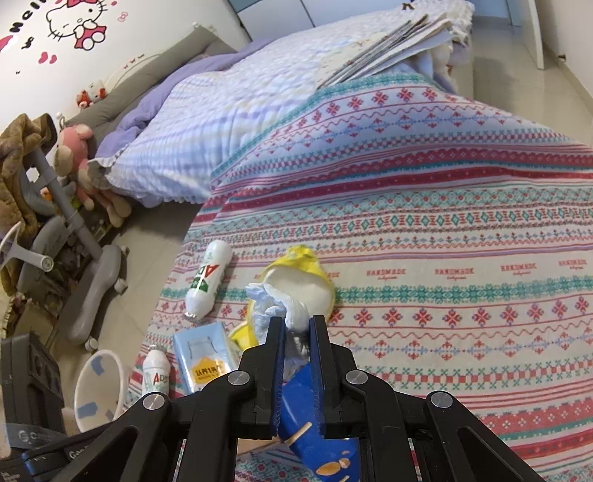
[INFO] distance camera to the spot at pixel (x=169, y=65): 109 cm
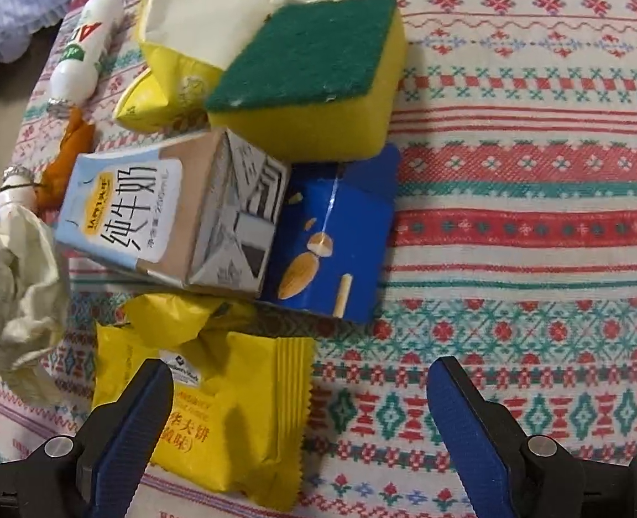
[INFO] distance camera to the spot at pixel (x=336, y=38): 11 cm
